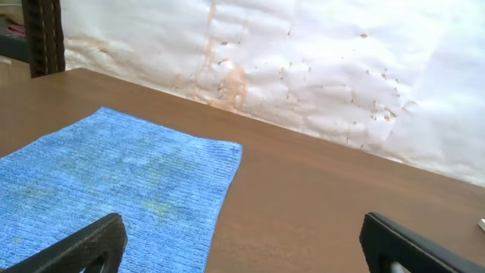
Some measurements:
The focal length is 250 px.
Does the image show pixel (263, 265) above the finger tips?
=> No.
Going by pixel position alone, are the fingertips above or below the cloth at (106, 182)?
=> Below.
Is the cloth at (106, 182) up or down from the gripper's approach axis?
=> Down.
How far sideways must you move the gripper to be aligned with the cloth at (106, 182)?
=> 18.8 cm left.
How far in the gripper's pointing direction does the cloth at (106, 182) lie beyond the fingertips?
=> 18.3 cm.
